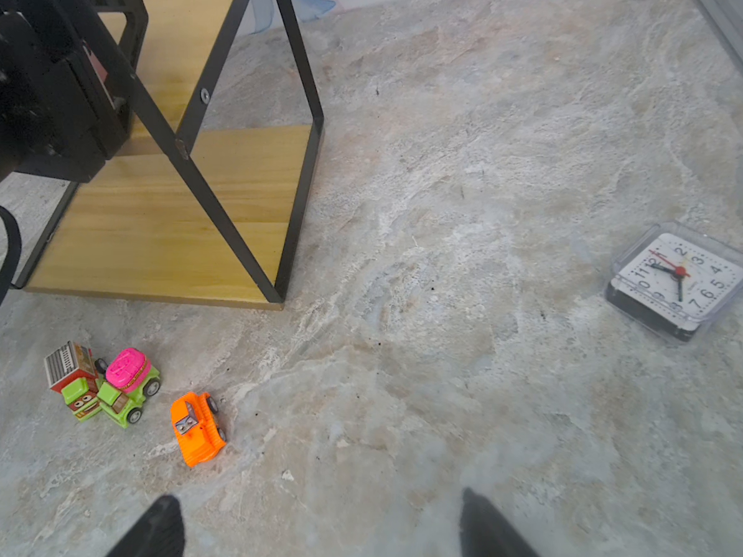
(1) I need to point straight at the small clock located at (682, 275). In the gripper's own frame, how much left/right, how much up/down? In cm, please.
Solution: Move 22.9 centimeters to the right and 2.9 centimeters down.
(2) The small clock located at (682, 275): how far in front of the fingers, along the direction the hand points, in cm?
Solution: Estimated 17.0 centimeters.
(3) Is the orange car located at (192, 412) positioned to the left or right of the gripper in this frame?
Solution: That's left.
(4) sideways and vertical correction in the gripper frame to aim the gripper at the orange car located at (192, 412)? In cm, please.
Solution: In gripper coordinates, pointing the fingers straight at the orange car located at (192, 412) calls for a shift of 8.7 centimeters to the left and 12.4 centimeters down.
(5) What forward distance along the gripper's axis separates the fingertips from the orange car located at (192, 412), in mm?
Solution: Something like 163 millimeters.
